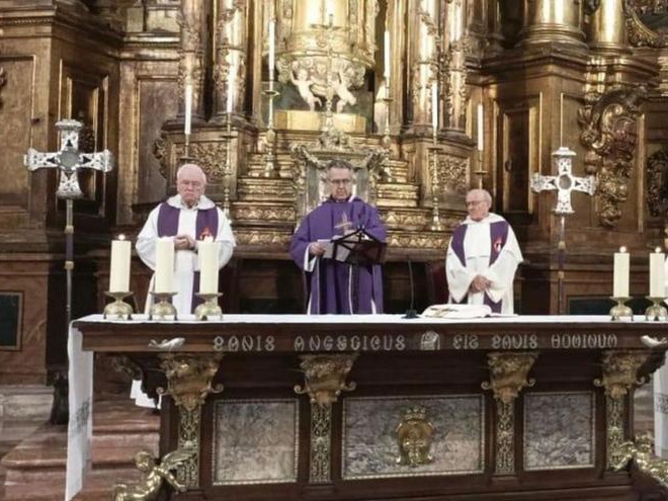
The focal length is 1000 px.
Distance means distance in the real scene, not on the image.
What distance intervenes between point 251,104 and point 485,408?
4.86m

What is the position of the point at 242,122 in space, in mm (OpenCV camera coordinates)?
(-803, -1119, 8759)

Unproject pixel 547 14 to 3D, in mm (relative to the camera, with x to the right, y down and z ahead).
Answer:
(2229, -2467, 10443)

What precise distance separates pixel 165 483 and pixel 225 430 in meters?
0.36

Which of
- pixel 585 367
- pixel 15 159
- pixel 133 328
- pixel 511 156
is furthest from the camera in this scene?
pixel 511 156

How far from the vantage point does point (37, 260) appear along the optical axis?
8.38 m

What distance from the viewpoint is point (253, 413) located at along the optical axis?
15.7 ft

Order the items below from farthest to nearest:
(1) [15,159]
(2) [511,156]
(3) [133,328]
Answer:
1. (2) [511,156]
2. (1) [15,159]
3. (3) [133,328]

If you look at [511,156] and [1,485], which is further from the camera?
[511,156]

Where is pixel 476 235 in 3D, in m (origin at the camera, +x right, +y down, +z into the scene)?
(1.01, -0.11, 7.12)

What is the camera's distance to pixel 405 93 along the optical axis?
9570mm

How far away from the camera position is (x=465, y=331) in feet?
15.7

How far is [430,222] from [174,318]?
476 centimetres

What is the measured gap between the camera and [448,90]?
958 centimetres

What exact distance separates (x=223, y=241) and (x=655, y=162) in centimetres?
669

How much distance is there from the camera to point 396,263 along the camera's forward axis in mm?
8765

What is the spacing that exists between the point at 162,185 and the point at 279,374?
17.6 feet

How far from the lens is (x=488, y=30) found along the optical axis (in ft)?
36.4

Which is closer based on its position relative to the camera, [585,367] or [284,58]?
[585,367]

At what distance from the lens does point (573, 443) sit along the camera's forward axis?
529 centimetres

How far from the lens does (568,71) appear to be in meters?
10.2

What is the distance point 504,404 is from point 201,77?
4870mm

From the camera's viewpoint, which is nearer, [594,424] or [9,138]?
[594,424]
